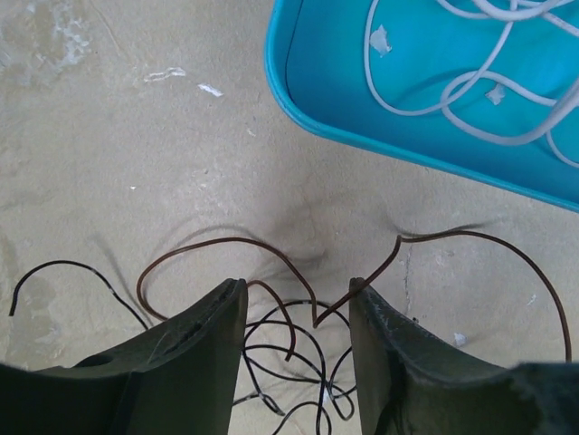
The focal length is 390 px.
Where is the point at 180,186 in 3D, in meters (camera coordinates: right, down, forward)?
(-0.047, -0.013, 0.172)

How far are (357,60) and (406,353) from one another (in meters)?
0.11

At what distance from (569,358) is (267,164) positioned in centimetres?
16.8

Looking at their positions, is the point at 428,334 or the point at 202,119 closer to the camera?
the point at 428,334

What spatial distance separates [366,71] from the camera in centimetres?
14.6

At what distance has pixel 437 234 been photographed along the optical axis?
6.50 inches

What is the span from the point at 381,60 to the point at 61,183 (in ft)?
0.48

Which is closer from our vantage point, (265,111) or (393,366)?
(393,366)

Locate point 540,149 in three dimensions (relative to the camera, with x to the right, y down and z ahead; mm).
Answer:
(100, -27, 148)

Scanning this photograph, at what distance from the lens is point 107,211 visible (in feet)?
0.59

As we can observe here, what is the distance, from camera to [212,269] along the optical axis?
7.12 inches

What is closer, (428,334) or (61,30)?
(428,334)

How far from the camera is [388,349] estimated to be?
0.259ft

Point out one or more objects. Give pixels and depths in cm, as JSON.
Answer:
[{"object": "blue tray", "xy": [325, 82], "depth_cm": 15.0}]

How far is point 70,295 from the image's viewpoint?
0.19 meters

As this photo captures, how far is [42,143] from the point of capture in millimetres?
173

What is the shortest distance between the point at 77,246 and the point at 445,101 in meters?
0.17

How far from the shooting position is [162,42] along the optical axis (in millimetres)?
156
